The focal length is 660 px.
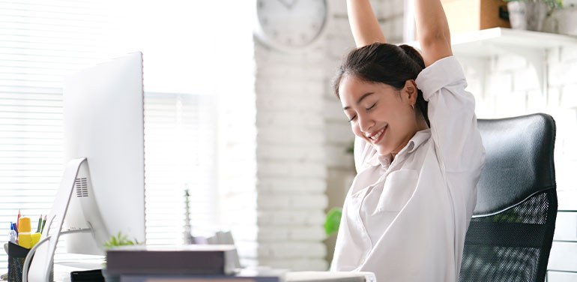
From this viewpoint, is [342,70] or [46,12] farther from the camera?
[46,12]

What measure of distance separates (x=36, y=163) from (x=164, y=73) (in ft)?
2.28

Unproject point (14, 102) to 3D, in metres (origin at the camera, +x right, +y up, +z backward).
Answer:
(-1.19, 0.17, -2.84)

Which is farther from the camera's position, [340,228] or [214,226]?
[214,226]

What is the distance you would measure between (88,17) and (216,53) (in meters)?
0.60

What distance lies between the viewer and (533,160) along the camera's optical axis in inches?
54.4

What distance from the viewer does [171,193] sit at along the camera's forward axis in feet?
9.96

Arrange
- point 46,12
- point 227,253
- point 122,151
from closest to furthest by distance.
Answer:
point 227,253 < point 122,151 < point 46,12

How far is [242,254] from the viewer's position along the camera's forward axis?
3037 mm

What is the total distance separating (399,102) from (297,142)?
5.45ft

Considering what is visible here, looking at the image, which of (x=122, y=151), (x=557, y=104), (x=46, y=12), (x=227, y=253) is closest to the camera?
(x=227, y=253)

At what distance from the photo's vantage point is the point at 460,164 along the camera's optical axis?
4.58 ft

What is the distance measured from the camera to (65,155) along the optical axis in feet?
5.00

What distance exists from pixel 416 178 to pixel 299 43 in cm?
176

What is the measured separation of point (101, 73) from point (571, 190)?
1721mm

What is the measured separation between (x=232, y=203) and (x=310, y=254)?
44 centimetres

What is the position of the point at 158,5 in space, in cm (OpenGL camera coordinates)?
(-61, 63, -306)

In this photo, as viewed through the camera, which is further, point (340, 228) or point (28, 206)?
point (28, 206)

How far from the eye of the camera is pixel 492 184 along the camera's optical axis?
1483 millimetres

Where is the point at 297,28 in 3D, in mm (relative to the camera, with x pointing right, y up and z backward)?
(40, 528, -3066)

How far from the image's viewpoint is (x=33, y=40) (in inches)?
113

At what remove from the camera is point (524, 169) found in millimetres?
1400

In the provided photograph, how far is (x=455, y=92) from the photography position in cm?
141
